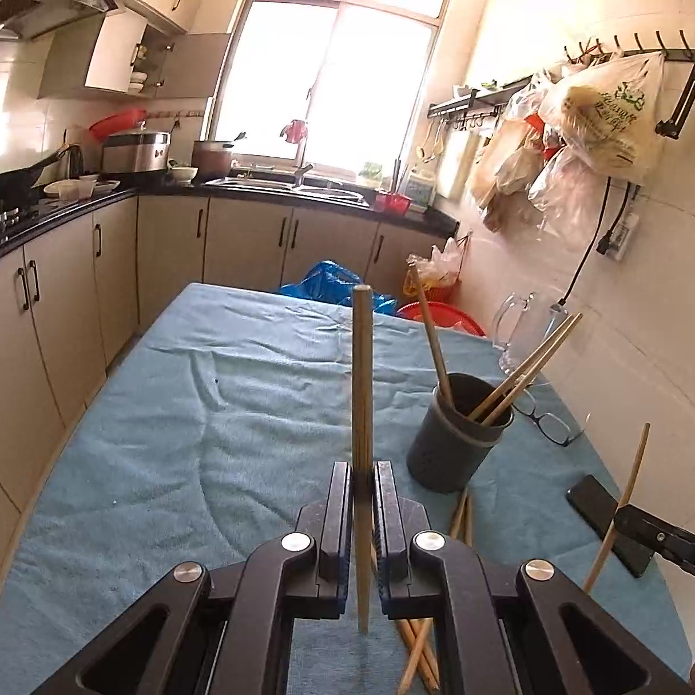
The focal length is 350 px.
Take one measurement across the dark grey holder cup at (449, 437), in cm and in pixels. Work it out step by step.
Physical size ≈ 12.6 cm
Endpoints: (418, 481), (489, 384)
Size in pixels = √((489 − 418)² + (481 − 384)²) = 120 px
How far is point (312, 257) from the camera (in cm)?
144.6
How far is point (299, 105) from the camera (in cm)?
149.8
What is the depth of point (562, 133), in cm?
51.6
